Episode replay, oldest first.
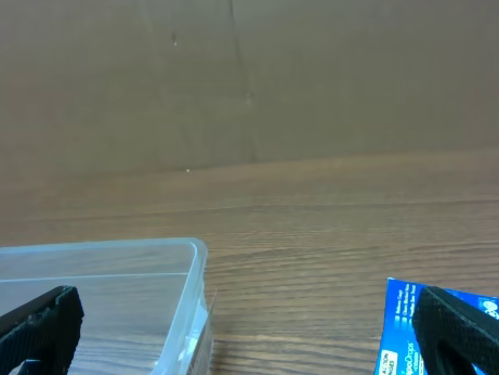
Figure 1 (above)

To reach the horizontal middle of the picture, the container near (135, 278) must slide right.
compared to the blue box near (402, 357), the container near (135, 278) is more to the left in this shot.
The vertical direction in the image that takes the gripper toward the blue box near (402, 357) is down.
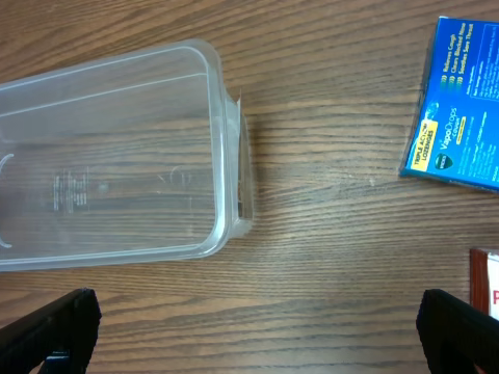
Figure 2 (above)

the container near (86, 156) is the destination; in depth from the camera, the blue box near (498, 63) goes farther
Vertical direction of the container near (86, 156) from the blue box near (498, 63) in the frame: down
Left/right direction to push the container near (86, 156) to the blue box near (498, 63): right.
